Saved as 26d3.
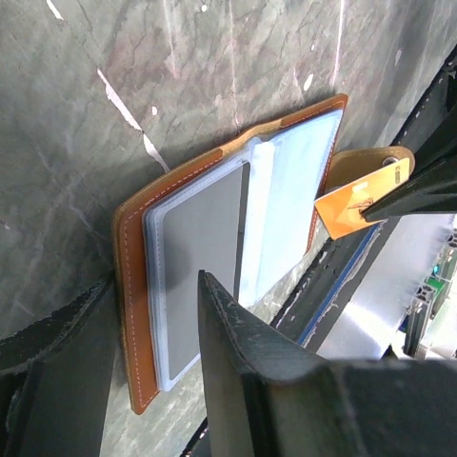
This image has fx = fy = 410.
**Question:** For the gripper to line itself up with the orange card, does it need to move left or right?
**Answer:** right

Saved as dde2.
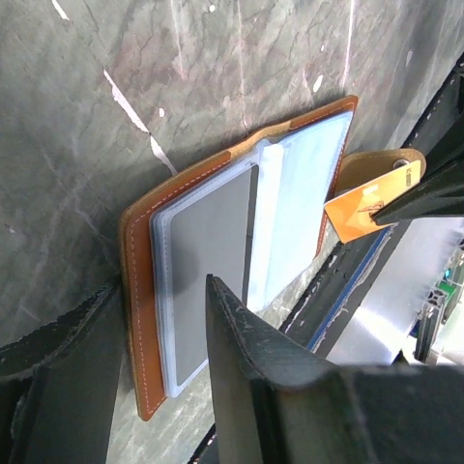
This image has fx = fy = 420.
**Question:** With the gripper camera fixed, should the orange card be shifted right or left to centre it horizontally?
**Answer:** left

